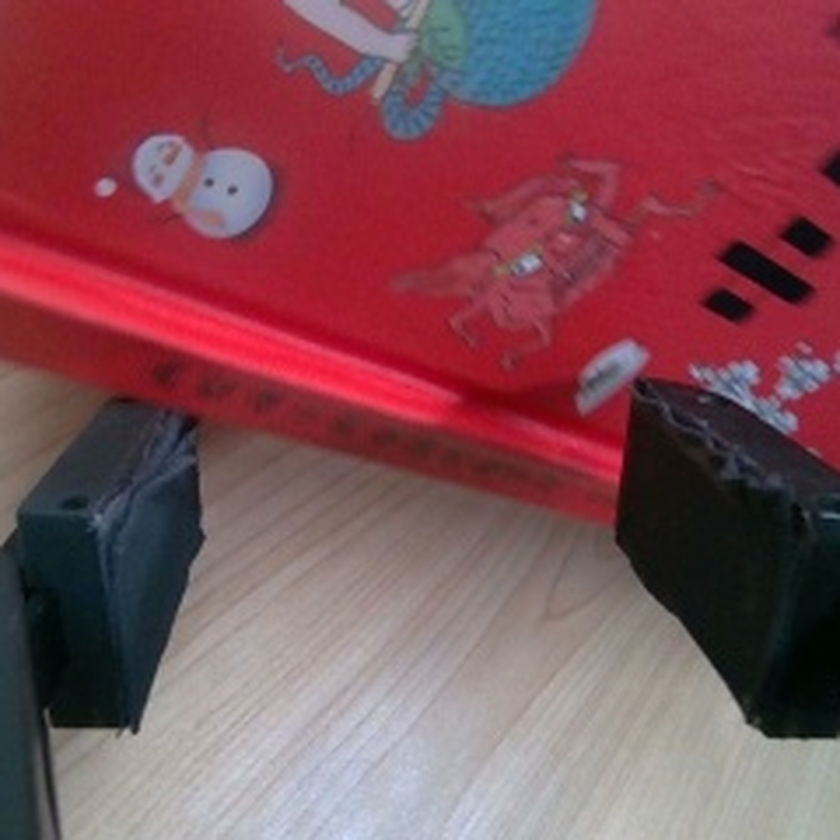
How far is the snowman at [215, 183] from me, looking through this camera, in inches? Around 4.0 inches.
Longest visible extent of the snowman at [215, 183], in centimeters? Around 1.8 centimeters.
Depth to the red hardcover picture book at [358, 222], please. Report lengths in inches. Around 4.2 inches.
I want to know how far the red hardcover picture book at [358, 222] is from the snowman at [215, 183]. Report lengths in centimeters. Around 2.0 centimeters.
